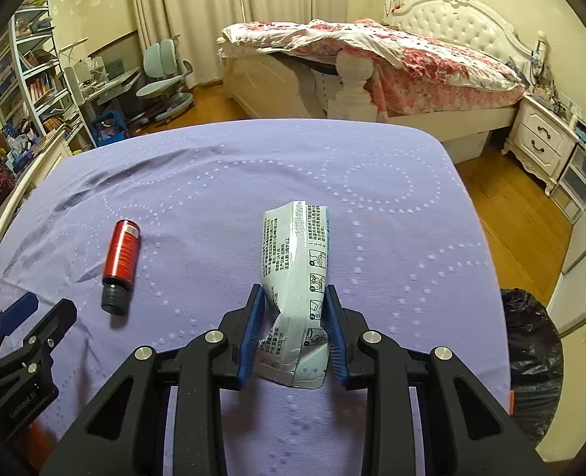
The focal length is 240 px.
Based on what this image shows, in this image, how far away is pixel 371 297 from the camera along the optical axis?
0.12 m

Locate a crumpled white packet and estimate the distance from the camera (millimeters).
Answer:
(293,263), 108 millimeters

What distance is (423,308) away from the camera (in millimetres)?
115

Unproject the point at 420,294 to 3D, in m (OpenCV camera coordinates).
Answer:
(0.073, 0.033, 0.120)

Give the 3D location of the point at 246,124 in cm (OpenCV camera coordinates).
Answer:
(-5.6, -13.6, 25.9)

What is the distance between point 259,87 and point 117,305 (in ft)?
4.41

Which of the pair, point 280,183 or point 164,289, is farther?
point 280,183

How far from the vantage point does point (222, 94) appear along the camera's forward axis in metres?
2.04

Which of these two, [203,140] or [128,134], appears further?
[128,134]

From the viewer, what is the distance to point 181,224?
6.74 inches

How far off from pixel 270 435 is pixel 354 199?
0.521ft

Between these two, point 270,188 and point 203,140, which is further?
point 203,140

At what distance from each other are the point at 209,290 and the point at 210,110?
2.10 metres

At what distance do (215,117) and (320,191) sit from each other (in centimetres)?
186.3

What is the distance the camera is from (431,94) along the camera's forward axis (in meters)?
0.60

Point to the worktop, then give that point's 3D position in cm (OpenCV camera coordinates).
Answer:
(371, 170), at (6.6, -5.7, 18.7)

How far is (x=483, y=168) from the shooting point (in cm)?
110.1

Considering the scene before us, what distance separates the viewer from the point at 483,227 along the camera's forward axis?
2.788ft

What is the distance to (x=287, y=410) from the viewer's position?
0.303ft
